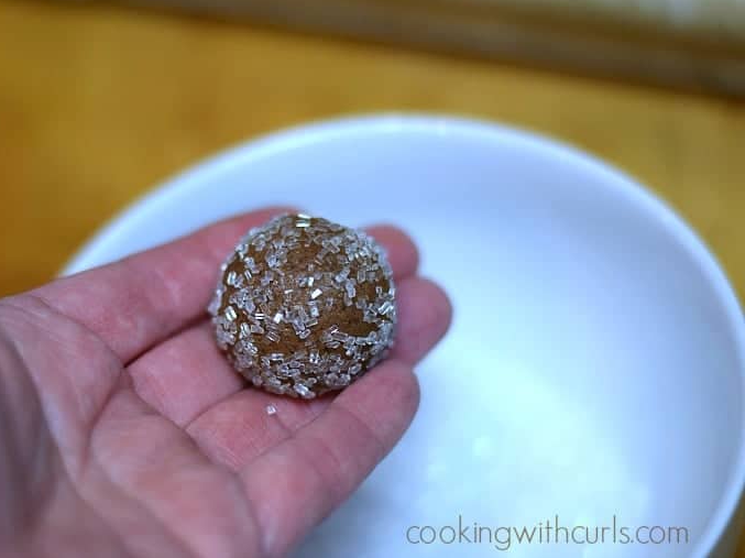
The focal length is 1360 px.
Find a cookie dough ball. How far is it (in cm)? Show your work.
Location: (304, 306)
Edge pixels: (218, 343), (390, 266)
Apparent span = sqrt((390 - 218)^2 + (343 - 266)^2) = 188 px
Actual span: about 3.4 cm
Depth = focal length * actual span / apparent span = 1360 * 3.4 / 188 = 24.6 cm
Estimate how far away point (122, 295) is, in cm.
25.4
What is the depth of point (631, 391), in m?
0.270
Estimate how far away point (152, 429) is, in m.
0.232
